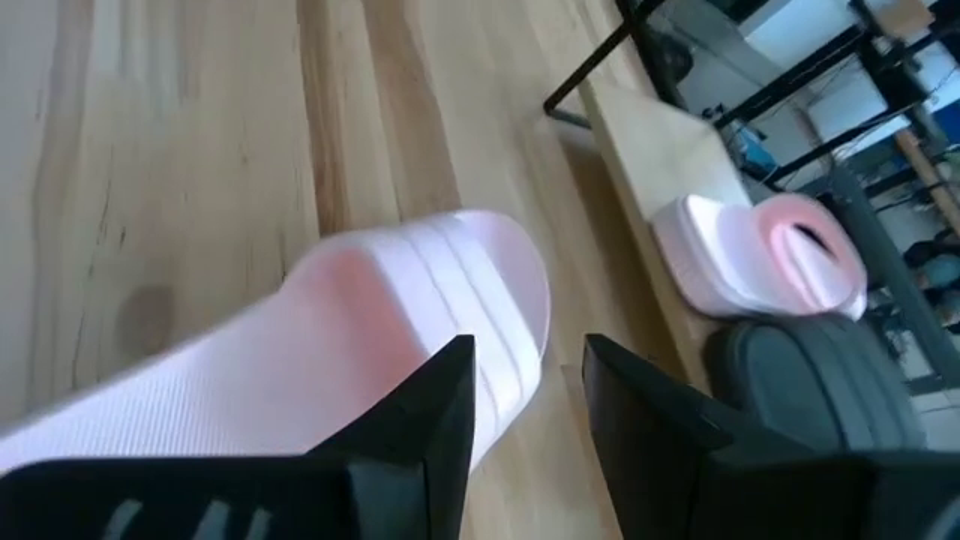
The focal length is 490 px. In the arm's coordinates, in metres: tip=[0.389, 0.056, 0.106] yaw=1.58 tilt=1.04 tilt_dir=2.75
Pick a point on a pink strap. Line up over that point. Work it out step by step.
Pink strap: at (420, 324)
Spot straight below the gripper: (352, 450)
Offset right in the picture ≈ -0.004 m
Offset up in the picture ≈ 0.029 m
Picture right, in the arm's axes = (cos(yaw), sin(yaw)) = (cos(1.58), sin(1.58)) = (-0.009, 1.000)
Picture up, in the arm's axes = (-sin(yaw), cos(yaw)) = (-1.000, -0.009)
Move = offset right * picture right + offset up * picture up = -0.004 * (-0.009, 1.000) + 0.029 * (-1.000, -0.009) = (-0.029, -0.004) m
New position = tip + move = (0.389, 0.056) + (-0.029, -0.004) = (0.360, 0.052) m
Distance to move = sqrt((-0.029)^2 + (-0.004)^2) = 0.029 m
Lined up before moving (within 0.02 m)? 0.029 >= 0.02, so no
